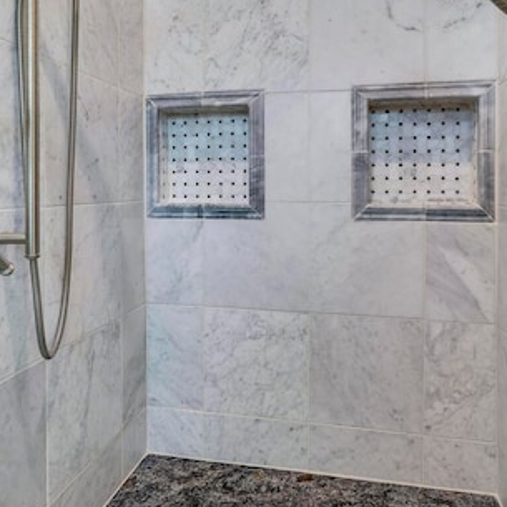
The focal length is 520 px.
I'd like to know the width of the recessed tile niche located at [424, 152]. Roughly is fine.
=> Width-wise, the recessed tile niche located at [424, 152] comes in at 36 centimeters.
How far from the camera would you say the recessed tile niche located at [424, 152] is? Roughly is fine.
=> The recessed tile niche located at [424, 152] sits 140 centimeters from the camera.
